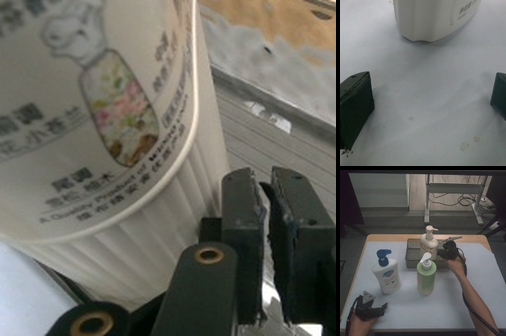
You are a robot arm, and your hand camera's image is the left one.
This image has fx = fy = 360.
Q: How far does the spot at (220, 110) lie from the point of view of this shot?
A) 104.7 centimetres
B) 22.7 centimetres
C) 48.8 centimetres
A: B
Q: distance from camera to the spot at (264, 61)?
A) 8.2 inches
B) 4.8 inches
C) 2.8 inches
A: A
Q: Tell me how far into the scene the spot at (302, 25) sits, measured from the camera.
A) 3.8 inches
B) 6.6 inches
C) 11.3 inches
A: B
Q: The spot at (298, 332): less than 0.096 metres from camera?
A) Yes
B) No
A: B
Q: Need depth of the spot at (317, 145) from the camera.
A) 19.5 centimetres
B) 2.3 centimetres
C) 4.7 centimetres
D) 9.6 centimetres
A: A
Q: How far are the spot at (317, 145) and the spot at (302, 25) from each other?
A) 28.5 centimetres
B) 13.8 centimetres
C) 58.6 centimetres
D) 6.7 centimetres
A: D
